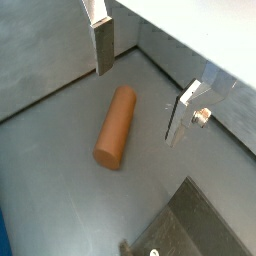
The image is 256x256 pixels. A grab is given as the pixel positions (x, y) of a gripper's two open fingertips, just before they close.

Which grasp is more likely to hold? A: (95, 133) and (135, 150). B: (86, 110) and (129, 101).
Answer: A

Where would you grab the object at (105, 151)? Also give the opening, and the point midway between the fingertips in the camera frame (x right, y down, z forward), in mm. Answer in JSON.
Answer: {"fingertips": [[101, 125], [135, 136]], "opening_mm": 60, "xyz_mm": [-11, 2, 259]}

